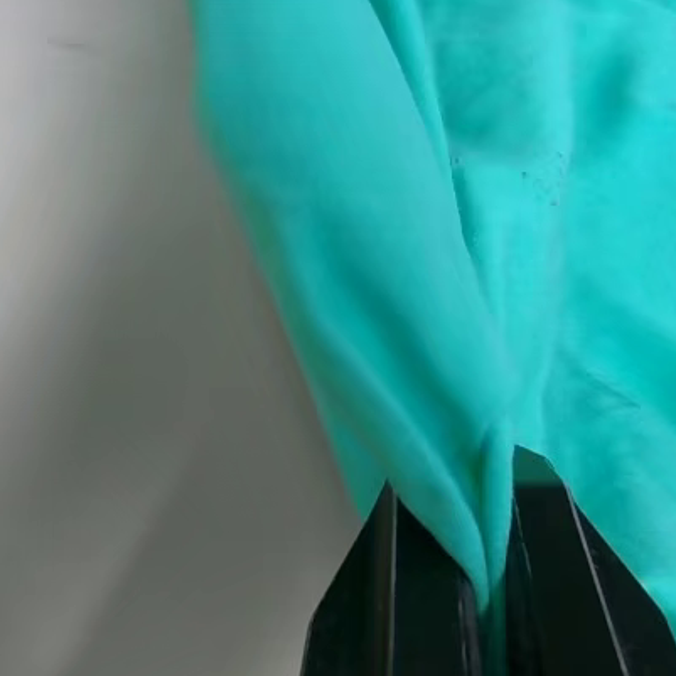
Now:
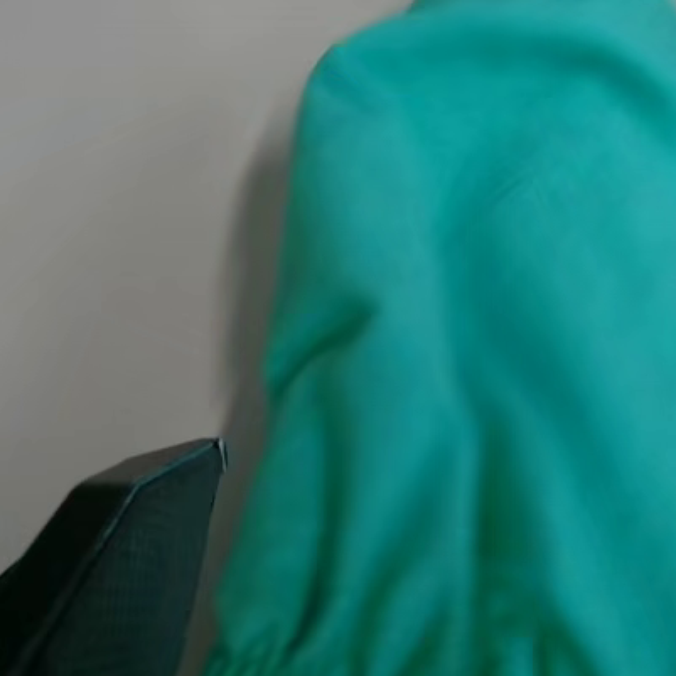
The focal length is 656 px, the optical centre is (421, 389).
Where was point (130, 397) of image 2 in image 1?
out of view
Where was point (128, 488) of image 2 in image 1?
on the gripper
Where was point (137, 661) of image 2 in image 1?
on the gripper
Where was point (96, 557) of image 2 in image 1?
on the gripper
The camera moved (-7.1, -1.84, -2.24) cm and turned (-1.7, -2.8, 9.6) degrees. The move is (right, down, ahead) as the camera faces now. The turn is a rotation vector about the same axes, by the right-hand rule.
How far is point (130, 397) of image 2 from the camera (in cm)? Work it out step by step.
Same point in image 1: out of view, so can't triangulate
Depth by eye ≈ 15.1 cm
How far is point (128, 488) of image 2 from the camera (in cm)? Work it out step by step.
Same point in image 1: it moves with the camera, so can't triangulate
Depth by eye ≈ 7.4 cm
